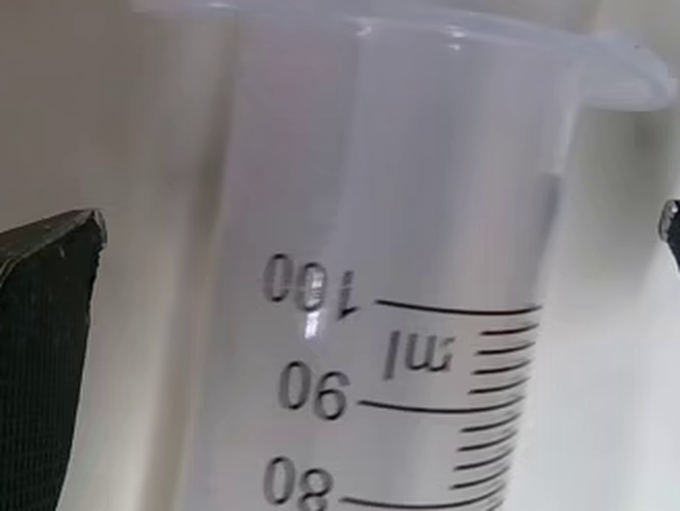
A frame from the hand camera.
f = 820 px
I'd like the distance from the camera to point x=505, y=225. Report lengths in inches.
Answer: About 3.5 inches from the camera.
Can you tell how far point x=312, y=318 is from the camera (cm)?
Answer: Close to 8.6 centimeters.
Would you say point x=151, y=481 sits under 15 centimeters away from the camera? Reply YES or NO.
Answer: YES
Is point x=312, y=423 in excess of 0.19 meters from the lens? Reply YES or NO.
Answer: NO
